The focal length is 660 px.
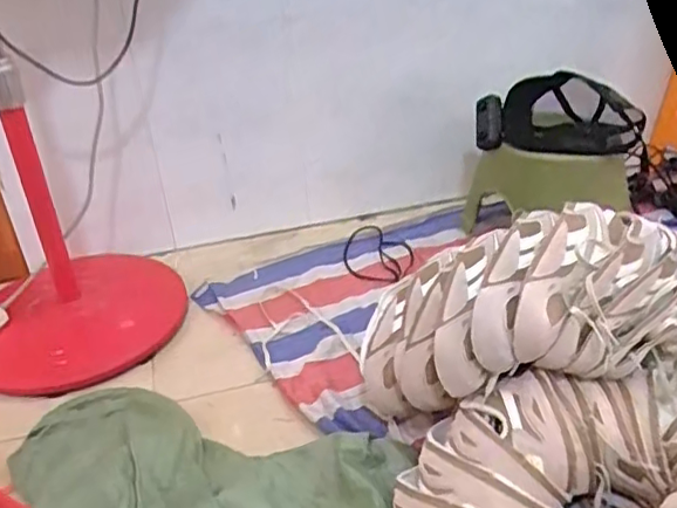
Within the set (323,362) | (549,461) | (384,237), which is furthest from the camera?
(384,237)

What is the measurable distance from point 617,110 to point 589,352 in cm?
58.7

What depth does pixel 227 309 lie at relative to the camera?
1340 mm

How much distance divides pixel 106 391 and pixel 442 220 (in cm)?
79.3

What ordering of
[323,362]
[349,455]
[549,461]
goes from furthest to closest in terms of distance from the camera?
[323,362] > [349,455] > [549,461]

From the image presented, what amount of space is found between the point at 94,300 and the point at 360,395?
0.701m

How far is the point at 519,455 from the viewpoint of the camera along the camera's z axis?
28.64 inches

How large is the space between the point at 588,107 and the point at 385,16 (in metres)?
0.408

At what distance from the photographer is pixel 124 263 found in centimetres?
153.4

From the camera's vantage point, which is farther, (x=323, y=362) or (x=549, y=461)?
(x=323, y=362)

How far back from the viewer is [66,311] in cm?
139.2

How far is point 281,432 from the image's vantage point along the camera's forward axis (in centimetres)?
102.8

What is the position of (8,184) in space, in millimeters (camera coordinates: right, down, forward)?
(-862, -182, 1731)

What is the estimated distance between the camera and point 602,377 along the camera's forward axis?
0.799 meters

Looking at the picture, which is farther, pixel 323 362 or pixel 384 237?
pixel 384 237

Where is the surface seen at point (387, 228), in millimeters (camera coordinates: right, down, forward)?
(106, -55, 1438)

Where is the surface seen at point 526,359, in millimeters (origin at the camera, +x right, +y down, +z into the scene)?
(212, 120, 748)

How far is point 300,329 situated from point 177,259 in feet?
1.687

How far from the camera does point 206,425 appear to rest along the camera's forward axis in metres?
1.051

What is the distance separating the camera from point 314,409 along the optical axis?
3.324 feet

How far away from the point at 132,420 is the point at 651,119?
4.381 ft

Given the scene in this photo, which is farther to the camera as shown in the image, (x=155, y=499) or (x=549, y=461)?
(x=155, y=499)

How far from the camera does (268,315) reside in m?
1.271
